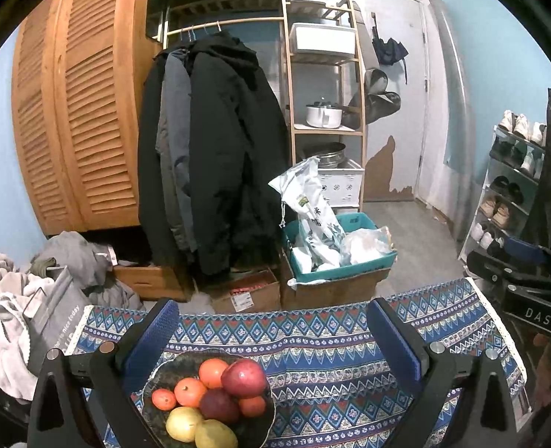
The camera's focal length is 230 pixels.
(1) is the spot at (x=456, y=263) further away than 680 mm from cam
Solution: Yes
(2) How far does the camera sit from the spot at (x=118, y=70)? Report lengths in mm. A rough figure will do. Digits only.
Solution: 453
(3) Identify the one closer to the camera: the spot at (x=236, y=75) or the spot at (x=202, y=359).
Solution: spot at (x=202, y=359)
